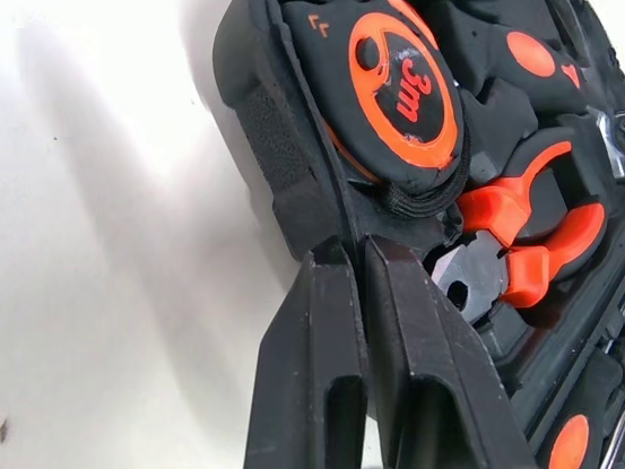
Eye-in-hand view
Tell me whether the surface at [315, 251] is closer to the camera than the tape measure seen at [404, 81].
yes
